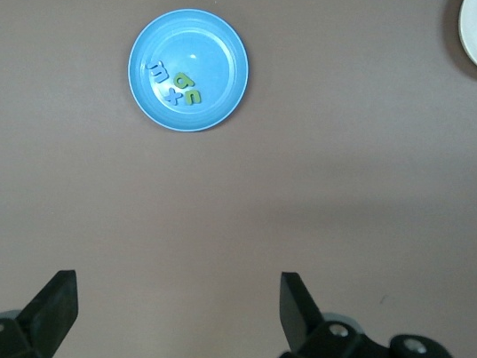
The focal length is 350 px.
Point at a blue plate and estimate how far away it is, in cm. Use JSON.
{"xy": [188, 64], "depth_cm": 58.8}
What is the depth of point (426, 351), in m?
0.093
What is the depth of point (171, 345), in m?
0.642
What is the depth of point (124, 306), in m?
0.640
